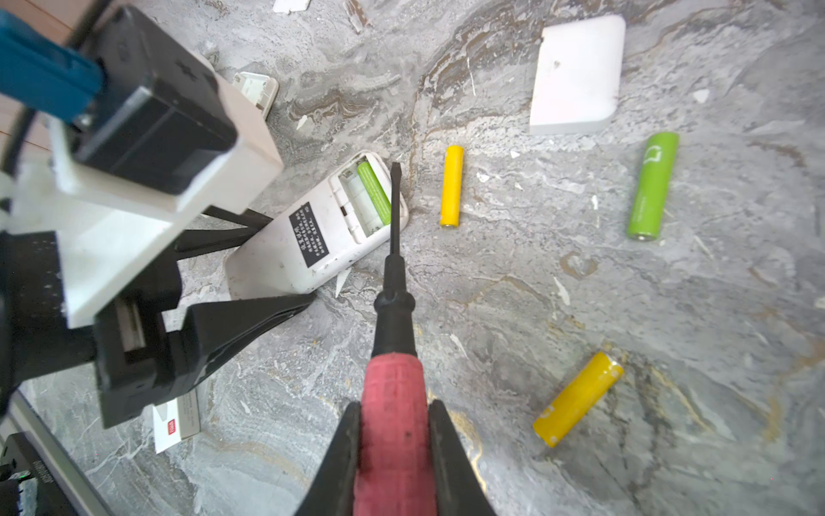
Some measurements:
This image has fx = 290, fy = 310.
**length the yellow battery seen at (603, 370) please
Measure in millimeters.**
41 mm

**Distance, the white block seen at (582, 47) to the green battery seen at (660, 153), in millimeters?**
62 mm

